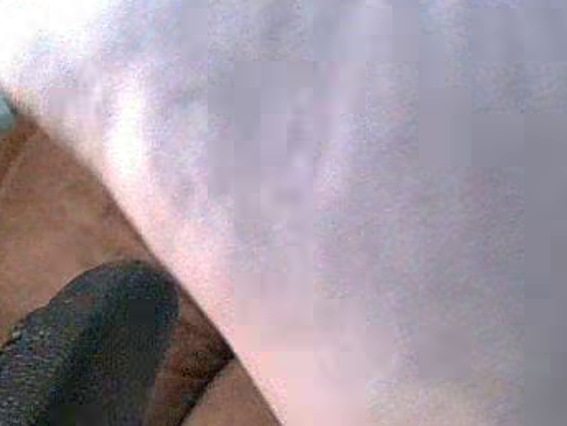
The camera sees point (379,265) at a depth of 18.8 centimeters.
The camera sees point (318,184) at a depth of 19.6 centimeters.
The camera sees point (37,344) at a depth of 7.4 centimeters.
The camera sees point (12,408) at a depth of 6.5 centimeters.
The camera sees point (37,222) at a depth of 66.9 centimeters.
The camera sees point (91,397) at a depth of 7.4 centimeters.
